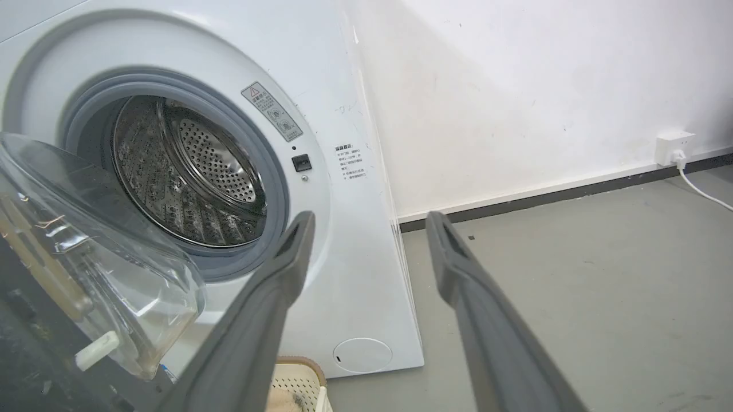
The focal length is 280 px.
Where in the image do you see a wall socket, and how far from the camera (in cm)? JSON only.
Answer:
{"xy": [676, 146], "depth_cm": 79.4}

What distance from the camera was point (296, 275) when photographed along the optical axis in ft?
0.285

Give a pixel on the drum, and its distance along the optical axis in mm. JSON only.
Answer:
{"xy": [189, 172], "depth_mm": 798}

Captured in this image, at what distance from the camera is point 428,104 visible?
32.06 inches

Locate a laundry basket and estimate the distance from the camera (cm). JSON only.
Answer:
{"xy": [297, 378], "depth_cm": 52.3}

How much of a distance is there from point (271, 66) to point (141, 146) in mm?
546

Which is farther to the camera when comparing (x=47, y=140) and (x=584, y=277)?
(x=584, y=277)

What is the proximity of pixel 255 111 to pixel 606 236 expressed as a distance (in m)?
0.924

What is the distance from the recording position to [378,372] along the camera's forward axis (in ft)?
1.958

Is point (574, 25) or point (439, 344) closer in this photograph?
point (439, 344)

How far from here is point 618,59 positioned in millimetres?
741

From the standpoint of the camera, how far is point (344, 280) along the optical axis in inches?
18.02

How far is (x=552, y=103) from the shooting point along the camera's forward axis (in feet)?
2.632

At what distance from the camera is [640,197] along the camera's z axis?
847 millimetres

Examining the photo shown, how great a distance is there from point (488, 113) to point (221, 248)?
77.9 centimetres

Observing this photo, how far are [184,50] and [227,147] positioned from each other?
0.465 meters

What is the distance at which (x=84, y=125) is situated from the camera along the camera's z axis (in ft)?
1.213

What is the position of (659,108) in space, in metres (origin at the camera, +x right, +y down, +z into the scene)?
(0.880, -0.284, 0.792)

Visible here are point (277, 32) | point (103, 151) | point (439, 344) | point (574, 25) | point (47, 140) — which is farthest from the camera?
point (574, 25)

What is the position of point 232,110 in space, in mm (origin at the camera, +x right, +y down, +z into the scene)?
(-167, -118, 356)
